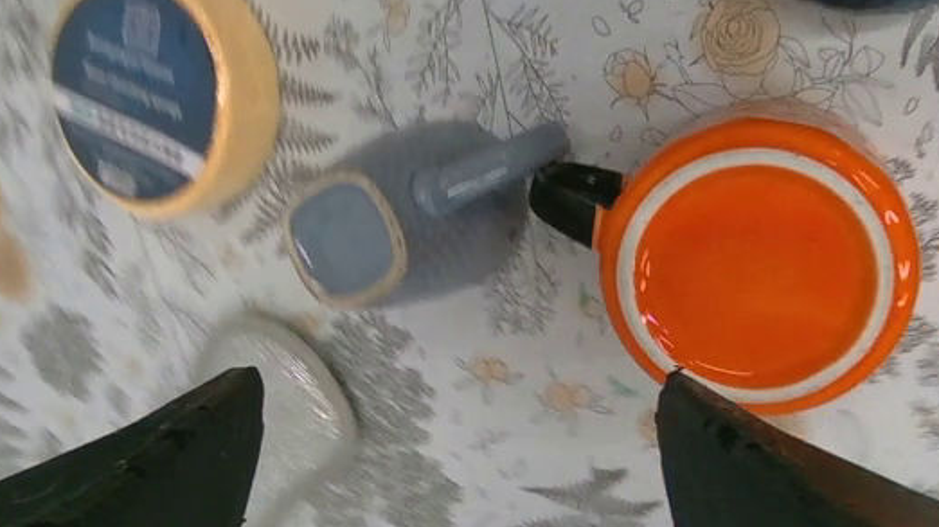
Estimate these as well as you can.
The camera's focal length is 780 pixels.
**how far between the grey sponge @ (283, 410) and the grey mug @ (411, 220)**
16.6cm

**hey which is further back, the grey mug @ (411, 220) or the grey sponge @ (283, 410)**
the grey sponge

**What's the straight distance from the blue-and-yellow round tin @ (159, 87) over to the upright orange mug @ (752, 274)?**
24.9cm

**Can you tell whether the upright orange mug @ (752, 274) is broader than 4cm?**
yes

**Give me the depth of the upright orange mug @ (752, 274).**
20.8cm

